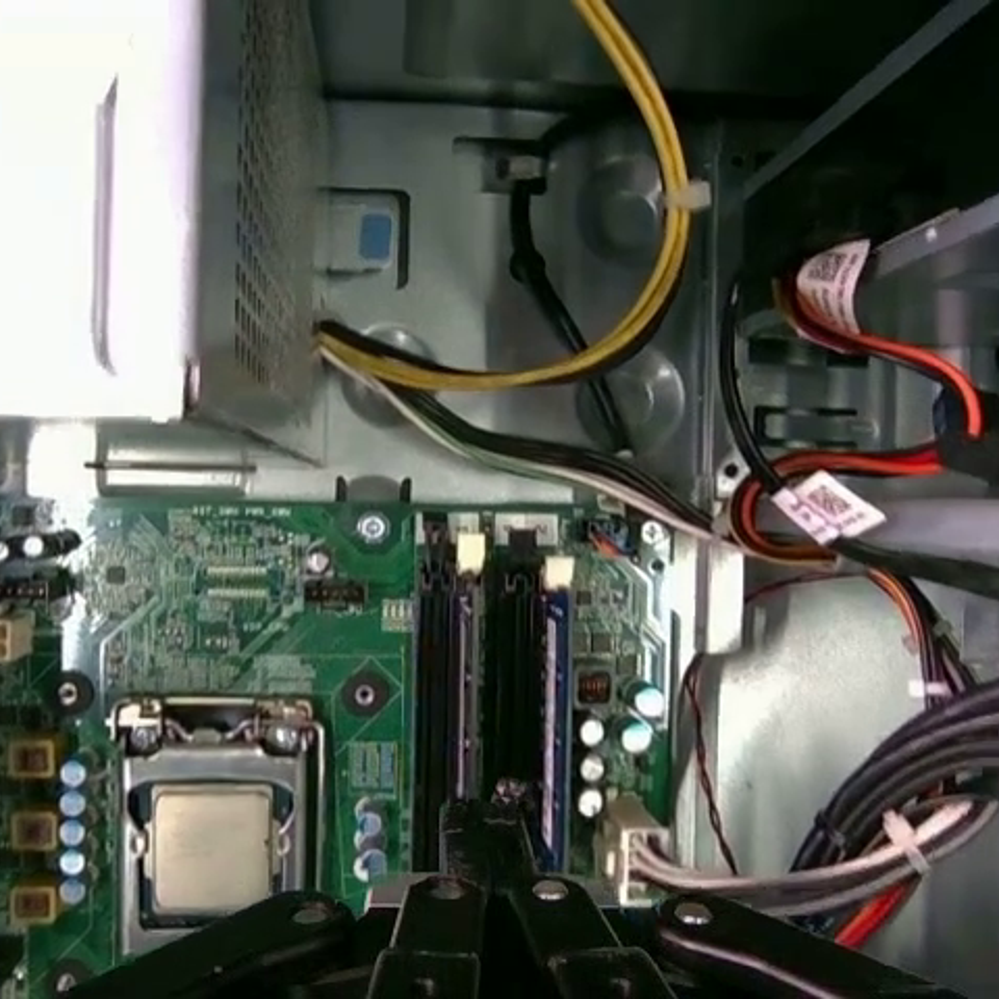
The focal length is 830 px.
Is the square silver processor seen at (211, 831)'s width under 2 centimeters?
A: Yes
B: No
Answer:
B: No
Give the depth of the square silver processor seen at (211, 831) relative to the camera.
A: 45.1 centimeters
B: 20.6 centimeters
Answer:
B: 20.6 centimeters
